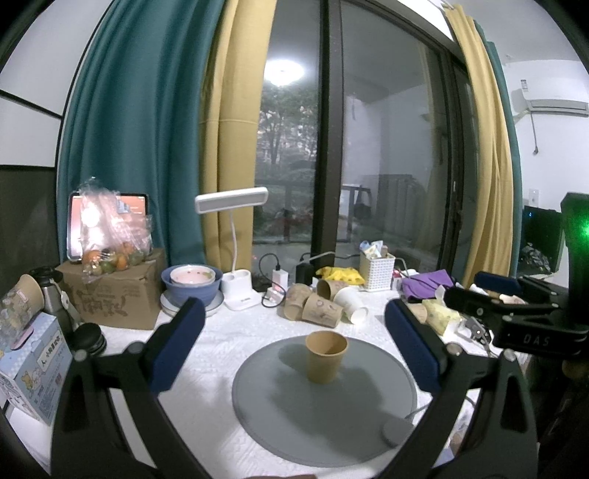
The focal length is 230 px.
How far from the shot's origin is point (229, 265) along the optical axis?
1.999 ft

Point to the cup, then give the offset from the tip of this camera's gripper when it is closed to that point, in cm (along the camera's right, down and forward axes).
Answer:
(326, 356), offset (5.2, 15.0, 18.7)

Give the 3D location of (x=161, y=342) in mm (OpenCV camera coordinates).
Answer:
(-51, 40, 70)

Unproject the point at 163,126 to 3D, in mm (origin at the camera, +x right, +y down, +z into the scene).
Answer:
(-336, -291, 466)

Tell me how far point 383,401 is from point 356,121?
86.1cm

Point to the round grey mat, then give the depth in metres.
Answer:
(295,416), 0.277 metres

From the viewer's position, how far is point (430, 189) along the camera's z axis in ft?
3.354

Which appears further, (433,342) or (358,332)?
(358,332)

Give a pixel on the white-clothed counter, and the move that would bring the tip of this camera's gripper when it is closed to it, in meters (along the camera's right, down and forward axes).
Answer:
(206, 376), offset (-0.171, 0.238, 0.234)

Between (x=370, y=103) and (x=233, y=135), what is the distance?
0.591m

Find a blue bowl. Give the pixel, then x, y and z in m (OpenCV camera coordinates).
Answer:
(191, 287), at (-0.241, 0.117, 0.492)

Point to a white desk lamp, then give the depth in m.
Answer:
(236,251), 0.586 m

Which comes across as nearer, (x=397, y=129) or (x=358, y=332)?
(x=358, y=332)

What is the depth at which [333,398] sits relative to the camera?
12.45 inches

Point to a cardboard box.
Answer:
[110, 295]

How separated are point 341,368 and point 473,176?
47.66 inches

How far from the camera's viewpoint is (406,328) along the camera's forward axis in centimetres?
8.6

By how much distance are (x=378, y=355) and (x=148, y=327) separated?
1.733 ft

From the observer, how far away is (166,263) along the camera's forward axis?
57.6 cm

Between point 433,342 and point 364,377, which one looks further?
point 364,377

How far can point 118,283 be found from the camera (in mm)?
369

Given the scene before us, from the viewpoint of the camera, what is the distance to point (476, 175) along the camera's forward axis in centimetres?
89.6

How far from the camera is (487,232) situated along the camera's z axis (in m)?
0.951
